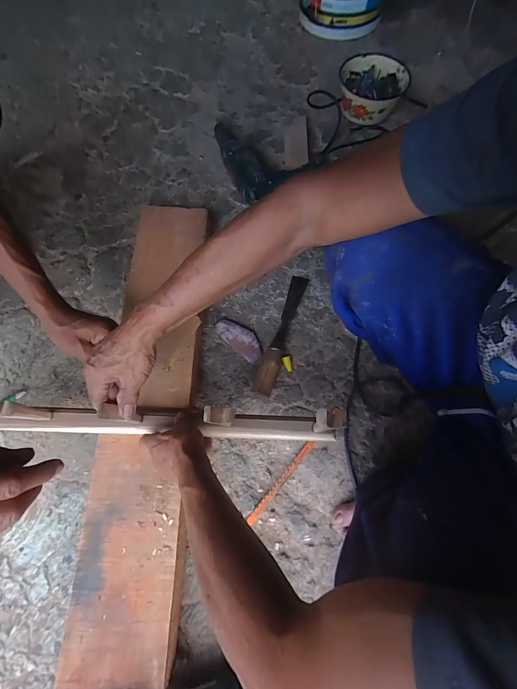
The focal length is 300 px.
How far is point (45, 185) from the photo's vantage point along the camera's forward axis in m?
0.766

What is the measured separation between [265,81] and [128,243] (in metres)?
0.707

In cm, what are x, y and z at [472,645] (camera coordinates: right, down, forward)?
(9.3, 13.0, 13.2)

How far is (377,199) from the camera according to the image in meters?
0.258

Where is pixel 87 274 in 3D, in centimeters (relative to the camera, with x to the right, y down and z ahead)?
(-38.8, -15.9, 69.2)

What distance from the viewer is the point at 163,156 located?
0.814m

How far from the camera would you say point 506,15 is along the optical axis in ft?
3.132

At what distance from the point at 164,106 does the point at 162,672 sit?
122.8cm

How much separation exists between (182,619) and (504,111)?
723mm

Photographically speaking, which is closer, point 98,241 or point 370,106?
point 98,241

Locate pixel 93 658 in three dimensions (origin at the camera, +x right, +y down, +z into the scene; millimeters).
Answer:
(-229, 435, 422)

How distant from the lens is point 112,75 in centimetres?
92.1

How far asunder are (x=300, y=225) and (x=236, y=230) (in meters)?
0.066

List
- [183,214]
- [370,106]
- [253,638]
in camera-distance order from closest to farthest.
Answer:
[253,638]
[183,214]
[370,106]

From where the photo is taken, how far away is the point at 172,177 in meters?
0.796

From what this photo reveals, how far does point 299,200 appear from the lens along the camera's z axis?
293 millimetres

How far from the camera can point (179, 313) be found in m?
0.357

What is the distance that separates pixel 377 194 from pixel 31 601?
0.758m

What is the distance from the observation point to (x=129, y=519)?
477 mm

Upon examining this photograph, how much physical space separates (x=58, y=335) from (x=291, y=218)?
0.375m

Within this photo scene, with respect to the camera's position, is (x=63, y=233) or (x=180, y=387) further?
(x=63, y=233)

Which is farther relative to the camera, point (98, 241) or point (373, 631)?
point (98, 241)

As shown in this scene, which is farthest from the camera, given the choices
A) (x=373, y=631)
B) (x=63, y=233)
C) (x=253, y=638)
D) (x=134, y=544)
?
(x=63, y=233)
